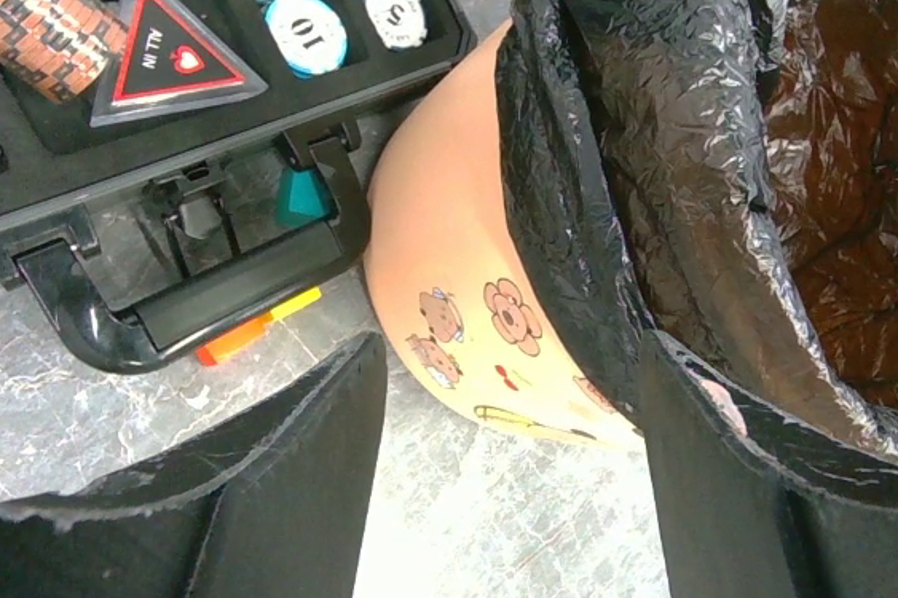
[INFO] gripper tip distance to the black trash bag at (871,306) (millimeters): 232
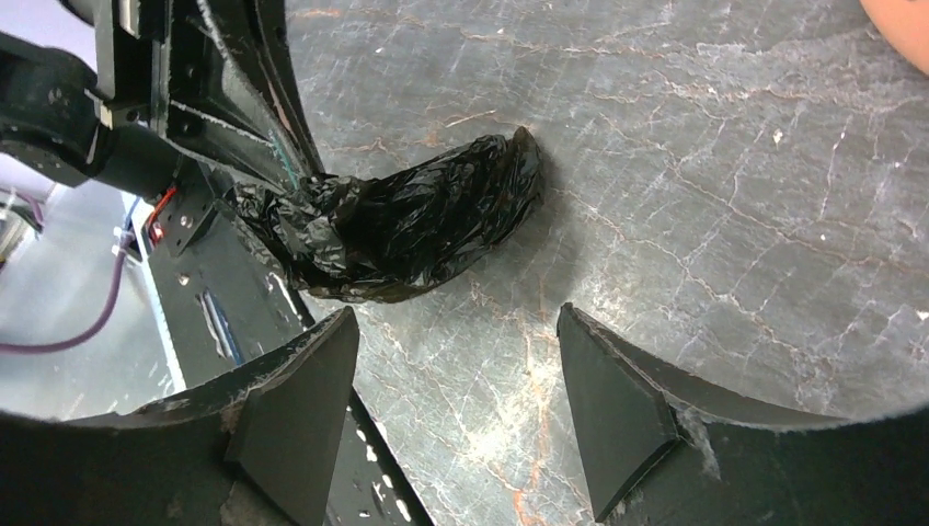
[INFO] gripper tip distance to the black trash bag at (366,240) (millimeters): 66
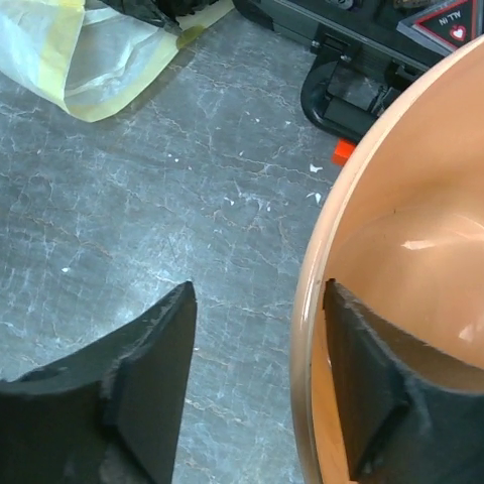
[INFO] gripper tip distance to the bag at (83,54) (millimeters): 326
